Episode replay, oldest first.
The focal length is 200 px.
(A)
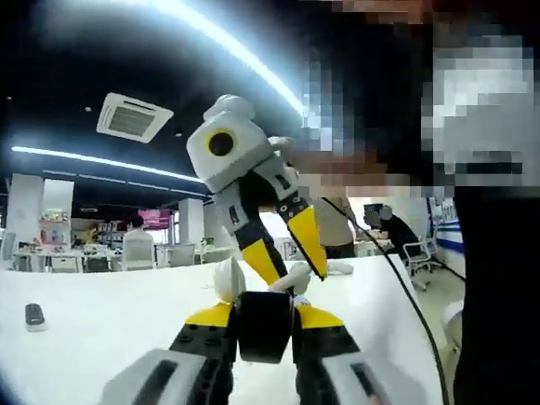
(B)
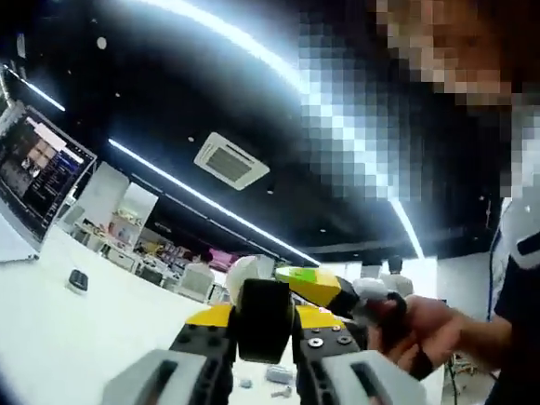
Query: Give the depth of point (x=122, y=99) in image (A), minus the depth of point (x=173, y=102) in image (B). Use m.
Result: -0.62
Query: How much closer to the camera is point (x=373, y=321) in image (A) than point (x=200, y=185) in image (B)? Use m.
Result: 3.48
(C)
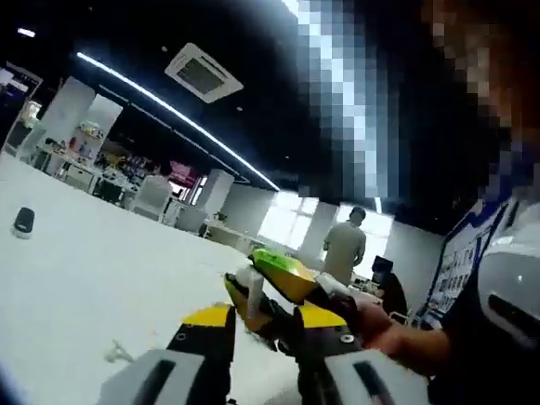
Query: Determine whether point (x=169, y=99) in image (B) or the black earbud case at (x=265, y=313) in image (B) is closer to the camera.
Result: black earbud case at (x=265, y=313) in image (B)
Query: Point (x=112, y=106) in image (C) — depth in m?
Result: 2.49
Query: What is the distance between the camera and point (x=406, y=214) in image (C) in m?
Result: 3.84
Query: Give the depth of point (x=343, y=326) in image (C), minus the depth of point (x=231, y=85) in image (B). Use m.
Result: -1.71
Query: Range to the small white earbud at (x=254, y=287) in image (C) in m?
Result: 0.11
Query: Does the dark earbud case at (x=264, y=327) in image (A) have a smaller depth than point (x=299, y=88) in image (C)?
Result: Yep
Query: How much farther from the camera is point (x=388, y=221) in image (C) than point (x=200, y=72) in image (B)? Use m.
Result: 2.56
